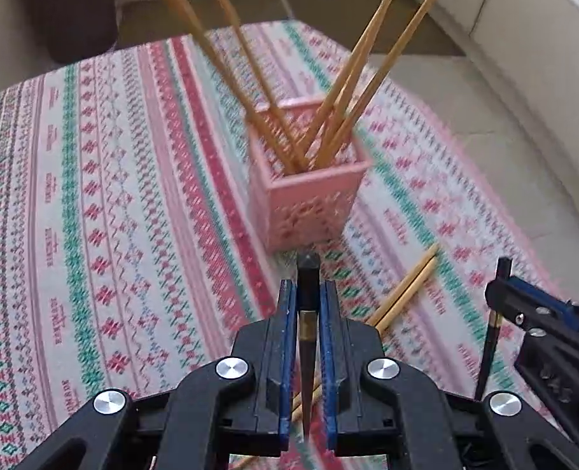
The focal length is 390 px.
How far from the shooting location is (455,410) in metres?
0.074

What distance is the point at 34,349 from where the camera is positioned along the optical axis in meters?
0.260

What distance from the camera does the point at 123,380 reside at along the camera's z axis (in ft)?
0.855

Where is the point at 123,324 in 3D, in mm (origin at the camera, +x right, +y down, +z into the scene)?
(-130, 72, 284)

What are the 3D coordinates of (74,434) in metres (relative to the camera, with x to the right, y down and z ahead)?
(-0.041, 0.039, 0.060)

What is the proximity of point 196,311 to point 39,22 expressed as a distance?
891mm

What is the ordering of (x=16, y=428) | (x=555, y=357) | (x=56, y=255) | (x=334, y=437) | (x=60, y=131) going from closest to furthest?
(x=334, y=437)
(x=555, y=357)
(x=16, y=428)
(x=56, y=255)
(x=60, y=131)

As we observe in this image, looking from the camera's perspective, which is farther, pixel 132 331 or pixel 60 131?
pixel 60 131

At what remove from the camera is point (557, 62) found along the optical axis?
25.51 inches

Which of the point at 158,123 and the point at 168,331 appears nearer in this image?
the point at 168,331

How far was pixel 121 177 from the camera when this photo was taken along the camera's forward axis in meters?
0.353

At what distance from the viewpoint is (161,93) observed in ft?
1.350

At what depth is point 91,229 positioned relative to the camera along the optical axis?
12.69 inches

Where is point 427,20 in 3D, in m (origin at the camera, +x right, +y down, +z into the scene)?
(0.451, -0.699, 1.093)

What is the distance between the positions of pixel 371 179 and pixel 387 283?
0.367ft

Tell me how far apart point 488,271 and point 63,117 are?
481 millimetres

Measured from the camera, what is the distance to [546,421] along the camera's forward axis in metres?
0.060

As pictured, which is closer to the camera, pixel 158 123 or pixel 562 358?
pixel 562 358

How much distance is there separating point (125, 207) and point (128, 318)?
4.16 inches

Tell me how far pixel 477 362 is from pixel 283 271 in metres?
0.181

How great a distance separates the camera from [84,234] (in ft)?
1.046

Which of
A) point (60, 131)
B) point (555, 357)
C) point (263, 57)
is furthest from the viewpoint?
point (263, 57)

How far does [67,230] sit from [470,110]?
90.1cm
